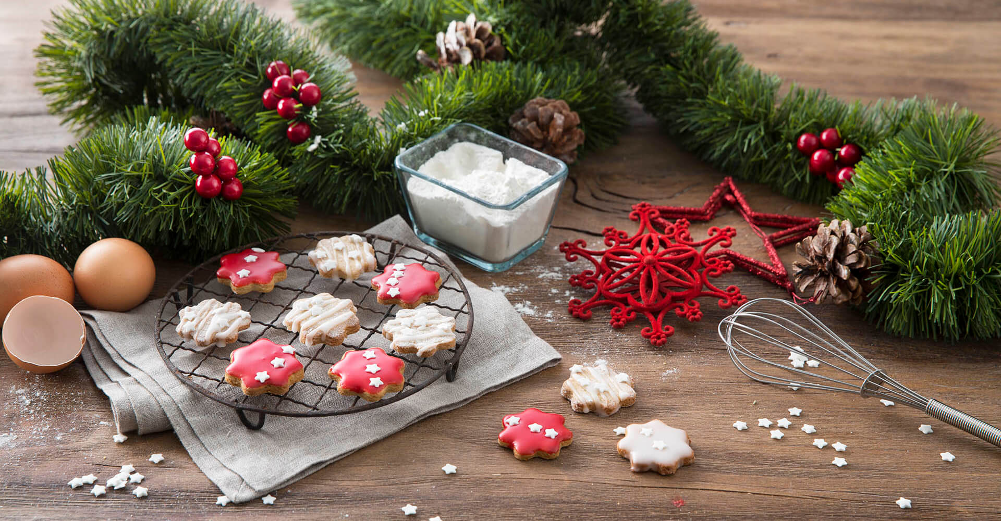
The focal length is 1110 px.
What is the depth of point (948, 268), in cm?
73.1
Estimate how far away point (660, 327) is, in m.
0.775
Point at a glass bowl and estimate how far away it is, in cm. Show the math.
Pixel: (474, 213)
Endpoints: (398, 177), (548, 223)
Size in the image = sqrt((548 - 398)**2 + (223 - 177)**2) = 157 px
Physical size ~ 11.7 cm
Distance = focal length * physical size / size in the image = 1110 * 11.7 / 157 = 82.7 cm
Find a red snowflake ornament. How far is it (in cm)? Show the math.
Pixel: (651, 274)
Endpoints: (570, 278), (732, 268)
Size in the image = sqrt((732 - 570)**2 + (278 - 268)**2) = 162 px
Physical size ~ 11.9 cm
Distance = focal length * physical size / size in the image = 1110 * 11.9 / 162 = 81.5 cm
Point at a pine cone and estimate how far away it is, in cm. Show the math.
Pixel: (836, 262)
Endpoints: (813, 296), (865, 227)
Size in the image = sqrt((865 - 813)**2 + (296 - 227)**2) = 86 px
Physical size ~ 6.0 cm
Distance = focal length * physical size / size in the image = 1110 * 6.0 / 86 = 77.4 cm
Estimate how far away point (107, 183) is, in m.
0.770
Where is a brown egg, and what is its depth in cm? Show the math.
Pixel: (114, 274)
Endpoints: (73, 276), (155, 273)
Size in the image = sqrt((155 - 73)**2 + (276 - 273)**2) = 82 px
Physical size ~ 5.6 cm
Distance = focal length * physical size / size in the image = 1110 * 5.6 / 82 = 75.8 cm
